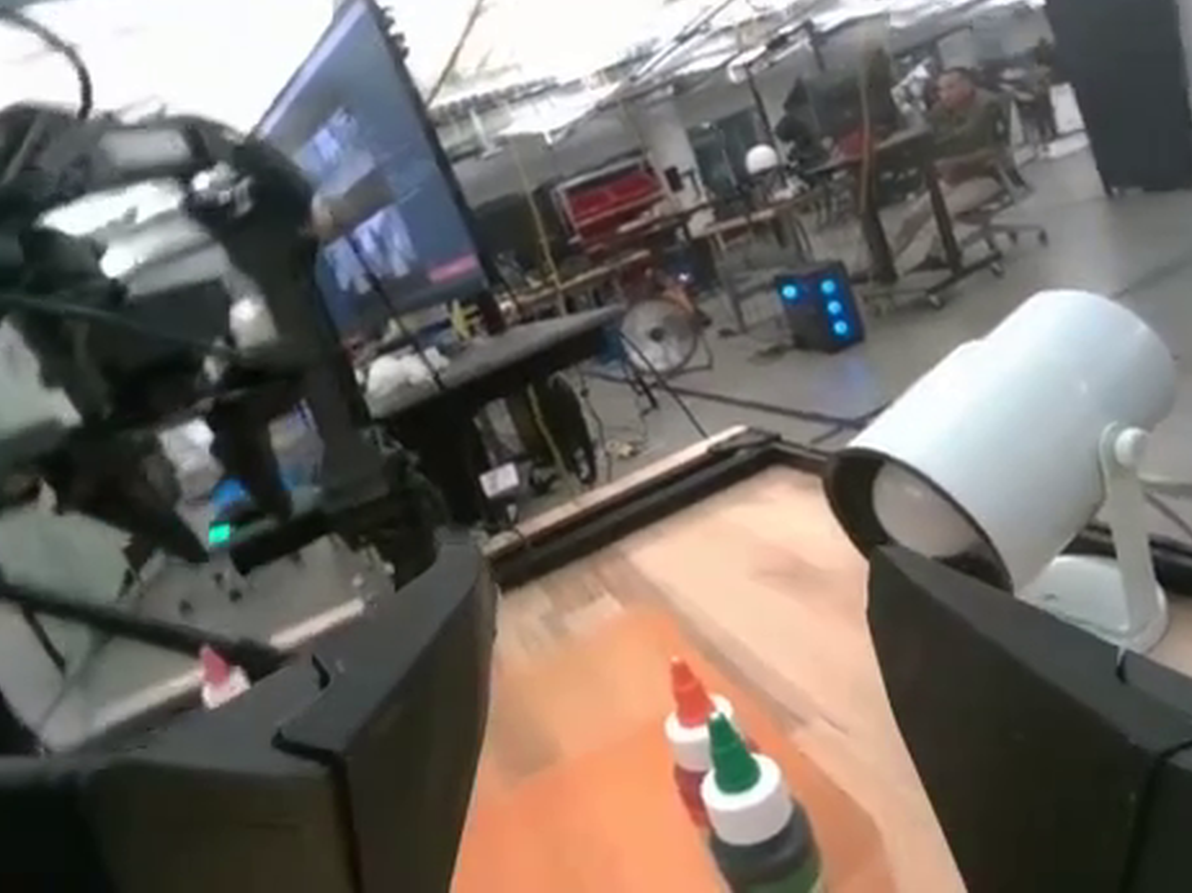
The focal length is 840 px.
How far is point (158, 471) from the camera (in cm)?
42.8
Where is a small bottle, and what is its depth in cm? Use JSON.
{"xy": [764, 850], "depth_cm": 26.4}
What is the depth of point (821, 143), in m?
4.96
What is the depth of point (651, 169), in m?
4.95
